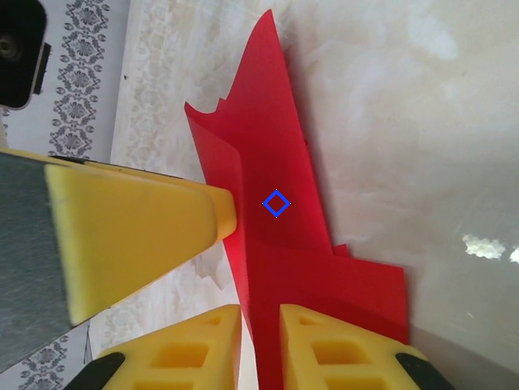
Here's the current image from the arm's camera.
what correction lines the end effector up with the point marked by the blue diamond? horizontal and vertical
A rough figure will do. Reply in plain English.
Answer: The move is 1cm right and 2cm up.
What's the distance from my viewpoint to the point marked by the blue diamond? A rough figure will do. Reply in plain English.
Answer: Around 12cm.
